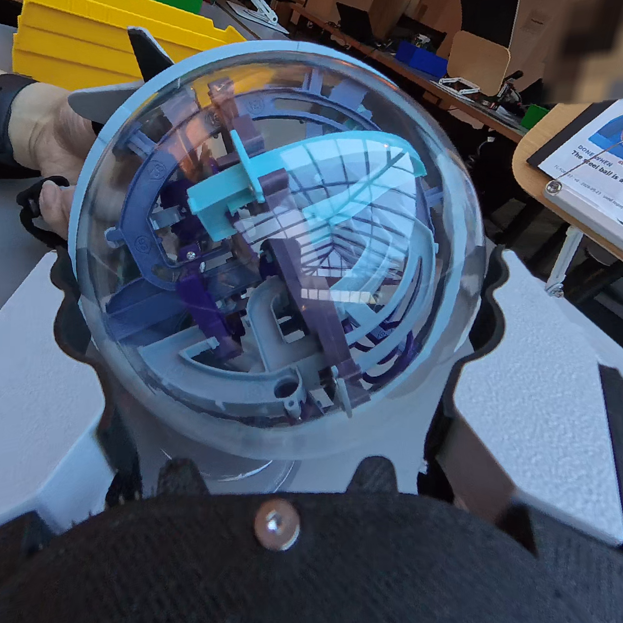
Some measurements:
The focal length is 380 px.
Question: farther from camera: pixel (6, 164) or pixel (293, 265)? Answer in JSON.
Answer: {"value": "pixel (6, 164)"}

Question: Can you tell me whether pixel (488, 124) or pixel (428, 291) is closer to the camera? Answer in JSON.
Answer: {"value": "pixel (428, 291)"}

Question: So how far away from us is pixel (196, 337) in this picture, in inches? Answer in JSON.
Answer: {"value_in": 4.9}

